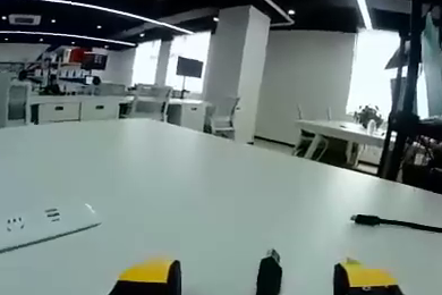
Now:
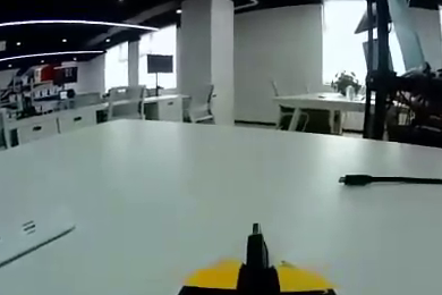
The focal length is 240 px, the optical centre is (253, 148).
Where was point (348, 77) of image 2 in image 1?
[372, 110]
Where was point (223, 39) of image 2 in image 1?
[255, 54]
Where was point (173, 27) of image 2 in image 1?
[208, 34]
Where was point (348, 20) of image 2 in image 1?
[380, 53]
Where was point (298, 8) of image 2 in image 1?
[332, 34]
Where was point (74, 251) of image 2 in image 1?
[90, 245]
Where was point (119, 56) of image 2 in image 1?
[150, 52]
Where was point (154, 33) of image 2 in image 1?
[188, 36]
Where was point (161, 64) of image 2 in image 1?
[190, 68]
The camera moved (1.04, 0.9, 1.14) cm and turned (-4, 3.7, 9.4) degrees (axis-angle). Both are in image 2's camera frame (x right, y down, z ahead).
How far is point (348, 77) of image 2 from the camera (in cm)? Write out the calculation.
Match in image 1: (372, 110)
Lens distortion: too large to triangulate
Depth by eye ≈ 232.5 cm
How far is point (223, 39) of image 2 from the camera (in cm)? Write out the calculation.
Match in image 1: (255, 54)
Lens distortion: too large to triangulate
Depth by eye ≈ 390.3 cm
